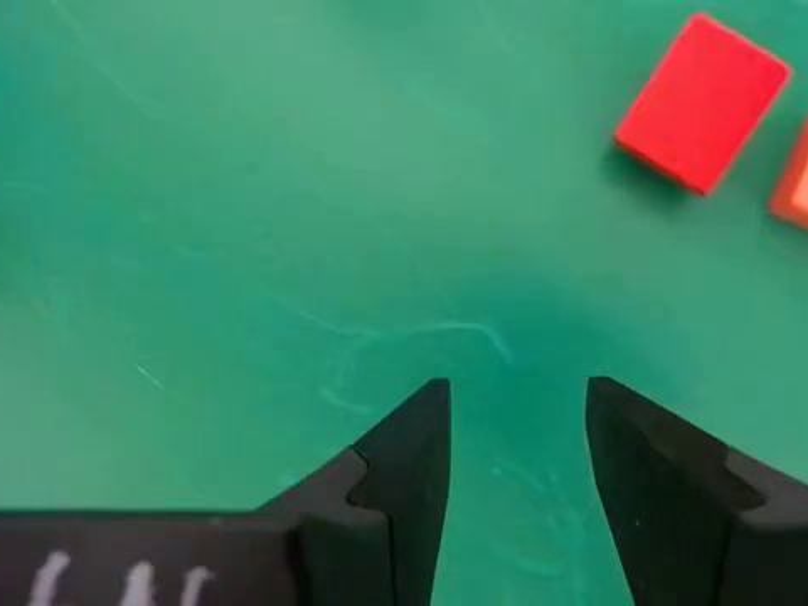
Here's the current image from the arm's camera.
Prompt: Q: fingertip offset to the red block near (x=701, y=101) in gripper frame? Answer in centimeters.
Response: right by 5.0, up by 5.6, forward by 5.2

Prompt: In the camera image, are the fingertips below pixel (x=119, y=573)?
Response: no

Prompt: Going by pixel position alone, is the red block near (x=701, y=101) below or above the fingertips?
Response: above

